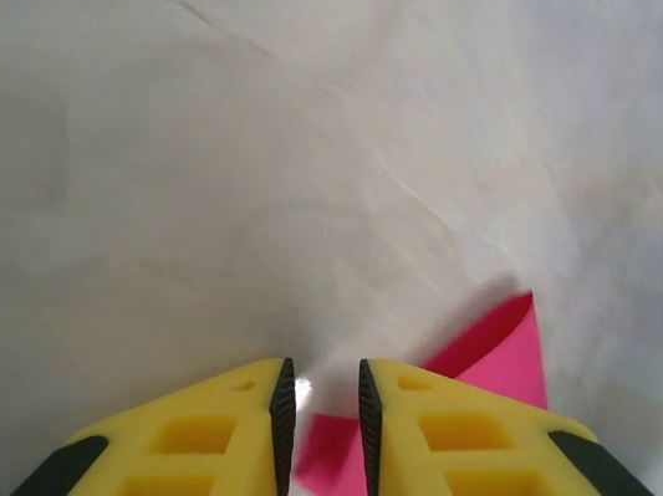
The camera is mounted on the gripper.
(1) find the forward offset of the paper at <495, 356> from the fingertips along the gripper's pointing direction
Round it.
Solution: Approx. 0.03 metres.
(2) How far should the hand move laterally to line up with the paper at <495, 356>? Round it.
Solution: 0.04 metres to the right or so.
